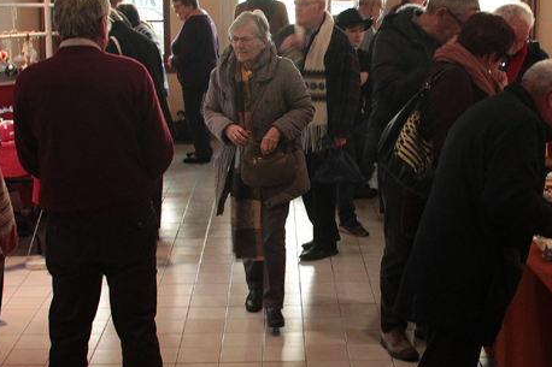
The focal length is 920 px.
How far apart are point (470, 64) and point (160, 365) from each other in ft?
5.19

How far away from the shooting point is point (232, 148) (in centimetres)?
461

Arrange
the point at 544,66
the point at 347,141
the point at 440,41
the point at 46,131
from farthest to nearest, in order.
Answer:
the point at 347,141
the point at 440,41
the point at 46,131
the point at 544,66

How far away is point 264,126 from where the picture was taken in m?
4.48

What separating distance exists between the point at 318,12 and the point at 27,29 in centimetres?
574

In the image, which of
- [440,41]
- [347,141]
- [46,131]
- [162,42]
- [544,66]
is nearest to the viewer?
[544,66]

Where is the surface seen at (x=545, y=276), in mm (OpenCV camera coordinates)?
(932, 320, 3115)

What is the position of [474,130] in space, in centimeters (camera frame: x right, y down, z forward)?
(57, -15, 263)

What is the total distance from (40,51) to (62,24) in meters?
6.94

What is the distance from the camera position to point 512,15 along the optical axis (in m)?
4.14

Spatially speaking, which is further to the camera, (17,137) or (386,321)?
(386,321)

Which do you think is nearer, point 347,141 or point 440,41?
point 440,41

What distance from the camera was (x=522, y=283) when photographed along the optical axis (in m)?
3.38

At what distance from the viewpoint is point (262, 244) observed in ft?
15.4

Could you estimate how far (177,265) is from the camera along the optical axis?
5.81 m

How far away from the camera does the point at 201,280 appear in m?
5.50

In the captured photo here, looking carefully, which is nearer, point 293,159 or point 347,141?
point 293,159

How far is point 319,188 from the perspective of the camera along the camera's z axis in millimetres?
5863

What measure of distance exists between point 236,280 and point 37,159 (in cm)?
236

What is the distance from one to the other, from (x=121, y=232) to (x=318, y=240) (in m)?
2.86

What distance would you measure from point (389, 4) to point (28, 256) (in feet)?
18.5

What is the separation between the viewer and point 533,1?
10012 millimetres

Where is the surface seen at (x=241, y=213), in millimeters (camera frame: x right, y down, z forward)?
(-168, 152, 4656)
